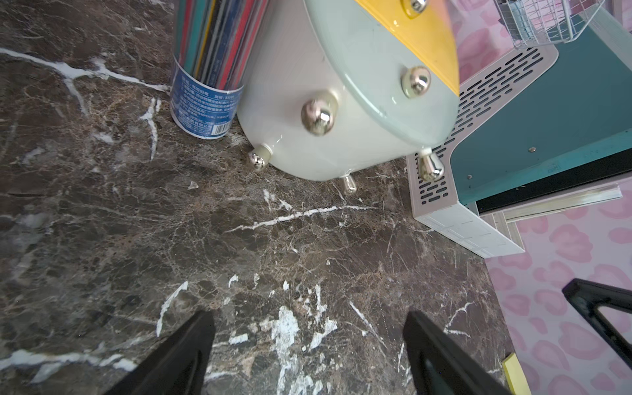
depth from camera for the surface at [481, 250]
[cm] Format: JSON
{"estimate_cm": 57.0}

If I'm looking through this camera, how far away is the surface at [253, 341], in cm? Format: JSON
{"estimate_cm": 21.9}

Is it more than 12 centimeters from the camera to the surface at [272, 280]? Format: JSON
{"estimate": true}

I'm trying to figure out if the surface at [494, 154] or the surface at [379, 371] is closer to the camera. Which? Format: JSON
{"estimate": "surface at [379, 371]"}

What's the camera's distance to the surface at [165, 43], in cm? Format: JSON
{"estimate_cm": 27.3}

